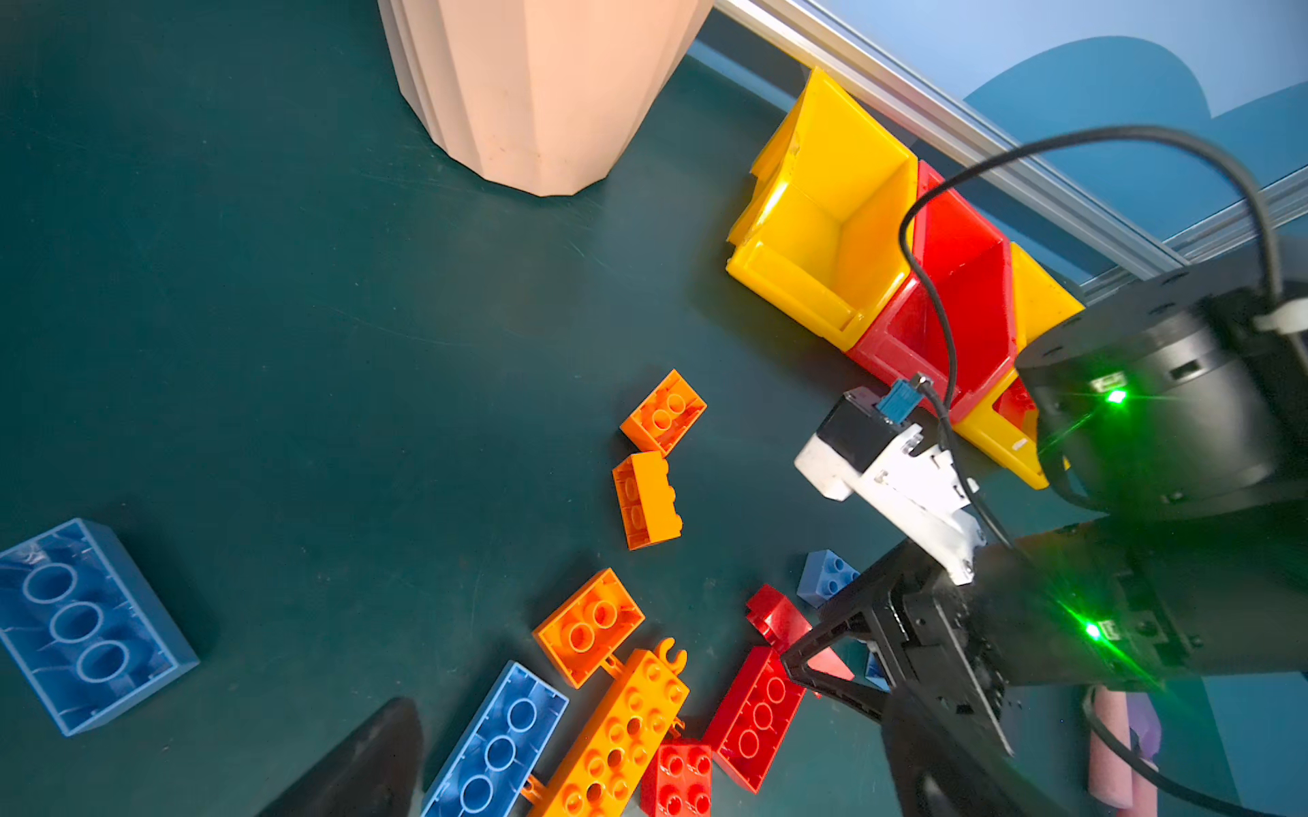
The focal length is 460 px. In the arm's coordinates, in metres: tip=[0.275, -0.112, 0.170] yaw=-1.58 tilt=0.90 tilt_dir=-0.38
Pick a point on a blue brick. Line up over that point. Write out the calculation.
Blue brick: pixel (506, 736)
Where the gripper would land: (511, 669)
Gap right in the image ≈ 0.000 m
Gap up in the image ≈ -0.026 m
Image right, in the arm's axes = (cos(yaw), sin(yaw)) = (cos(-1.58), sin(-1.58)) = (-0.009, -1.000)
Image up, in the arm's axes = (-sin(yaw), cos(yaw)) = (1.000, -0.009)
Move = gap right * image right + gap up * image up = 0.000 * (-0.009, -1.000) + (-0.026) * (1.000, -0.009) = (-0.026, 0.000) m
New position = tip + move = (0.275, -0.112) + (-0.026, 0.000) = (0.249, -0.112) m
Distance to move = sqrt((-0.026)^2 + 0.000^2) = 0.026 m
Lined up before moving (within 0.02 m)? 0.026 >= 0.02, so no
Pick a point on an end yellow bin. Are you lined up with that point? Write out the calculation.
End yellow bin: pixel (815, 233)
Where the gripper would land: (511, 669)
Gap right in the image ≈ 0.250 m
Gap up in the image ≈ 0.341 m
Image right, in the arm's axes = (cos(yaw), sin(yaw)) = (cos(-1.58), sin(-1.58)) = (-0.009, -1.000)
Image up, in the arm's axes = (-sin(yaw), cos(yaw)) = (1.000, -0.009)
Move = gap right * image right + gap up * image up = 0.250 * (-0.009, -1.000) + 0.341 * (1.000, -0.009) = (0.339, -0.253) m
New position = tip + move = (0.275, -0.112) + (0.339, -0.253) = (0.614, -0.365) m
Distance to move = sqrt(0.339^2 + (-0.253)^2) = 0.423 m
Lined up (within 0.02 m)? 0.423 >= 0.02, so no
